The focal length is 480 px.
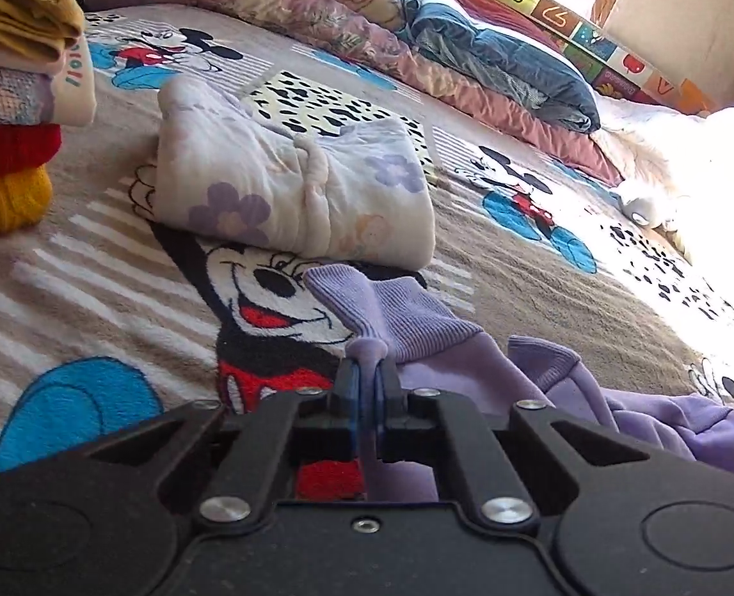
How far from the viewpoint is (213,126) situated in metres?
0.320

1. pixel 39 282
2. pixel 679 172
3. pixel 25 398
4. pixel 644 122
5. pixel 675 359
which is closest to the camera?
pixel 25 398

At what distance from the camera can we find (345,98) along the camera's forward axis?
28.68 inches

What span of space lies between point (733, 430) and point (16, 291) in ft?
1.672

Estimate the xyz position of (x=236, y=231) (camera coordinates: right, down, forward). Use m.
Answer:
(-0.086, -0.043, 0.304)

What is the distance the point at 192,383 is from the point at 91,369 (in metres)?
0.051

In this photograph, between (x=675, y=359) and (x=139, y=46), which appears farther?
(x=139, y=46)

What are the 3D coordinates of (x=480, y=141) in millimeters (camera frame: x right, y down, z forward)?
(218, -297, 863)

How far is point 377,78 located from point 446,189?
50.4cm

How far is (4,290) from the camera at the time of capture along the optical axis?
0.655 ft

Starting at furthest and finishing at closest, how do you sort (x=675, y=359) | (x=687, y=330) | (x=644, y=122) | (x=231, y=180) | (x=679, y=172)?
(x=644, y=122) > (x=679, y=172) > (x=687, y=330) > (x=675, y=359) > (x=231, y=180)

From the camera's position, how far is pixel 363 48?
974 millimetres

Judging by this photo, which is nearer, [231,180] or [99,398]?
[99,398]

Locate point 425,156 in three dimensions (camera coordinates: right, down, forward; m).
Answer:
(0.083, -0.199, 0.649)

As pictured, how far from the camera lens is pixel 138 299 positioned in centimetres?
24.1

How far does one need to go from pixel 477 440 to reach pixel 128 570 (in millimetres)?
61

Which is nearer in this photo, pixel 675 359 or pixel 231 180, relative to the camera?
pixel 231 180

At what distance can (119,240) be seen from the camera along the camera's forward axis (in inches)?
10.62

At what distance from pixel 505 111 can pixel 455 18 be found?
261mm

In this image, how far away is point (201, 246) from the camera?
0.299 m

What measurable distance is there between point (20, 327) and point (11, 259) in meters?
0.052

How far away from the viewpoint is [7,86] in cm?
16.2

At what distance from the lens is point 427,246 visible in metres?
0.362
